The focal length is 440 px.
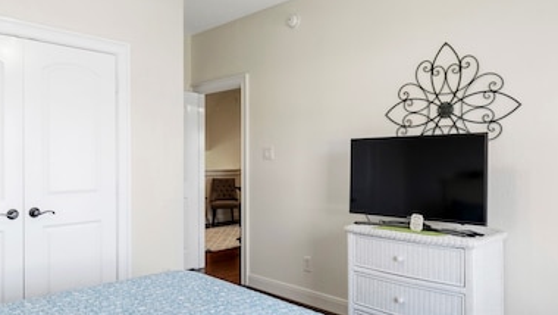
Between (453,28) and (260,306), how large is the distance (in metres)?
2.14

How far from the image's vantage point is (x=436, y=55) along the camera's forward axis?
2890 millimetres

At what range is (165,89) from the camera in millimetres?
3234

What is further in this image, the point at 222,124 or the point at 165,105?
the point at 222,124

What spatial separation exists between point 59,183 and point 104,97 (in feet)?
2.04

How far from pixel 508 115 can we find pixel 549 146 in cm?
27

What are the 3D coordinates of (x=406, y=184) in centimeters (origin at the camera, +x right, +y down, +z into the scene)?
(77, 16, 272)

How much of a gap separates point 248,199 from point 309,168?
0.78m

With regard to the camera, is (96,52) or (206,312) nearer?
(206,312)

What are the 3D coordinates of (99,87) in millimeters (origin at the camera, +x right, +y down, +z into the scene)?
(-1180, -457, 2872)

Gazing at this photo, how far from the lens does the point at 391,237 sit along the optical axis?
260 centimetres

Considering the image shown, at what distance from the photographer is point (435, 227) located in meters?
2.78

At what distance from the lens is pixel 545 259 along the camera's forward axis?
2478 millimetres

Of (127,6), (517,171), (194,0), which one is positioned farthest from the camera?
(194,0)

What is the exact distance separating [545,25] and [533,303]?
1529 mm

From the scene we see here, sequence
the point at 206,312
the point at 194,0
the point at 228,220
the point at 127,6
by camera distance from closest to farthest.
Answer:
the point at 206,312, the point at 127,6, the point at 194,0, the point at 228,220

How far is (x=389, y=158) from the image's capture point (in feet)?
9.21

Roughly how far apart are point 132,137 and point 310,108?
55.6 inches

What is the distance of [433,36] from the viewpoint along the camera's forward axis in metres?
2.91

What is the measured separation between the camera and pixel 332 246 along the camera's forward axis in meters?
3.49

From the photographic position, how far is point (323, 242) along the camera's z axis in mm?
3552

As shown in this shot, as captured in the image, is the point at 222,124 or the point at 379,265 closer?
the point at 379,265

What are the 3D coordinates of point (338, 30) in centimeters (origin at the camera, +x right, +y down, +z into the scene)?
(45, -98, 343)
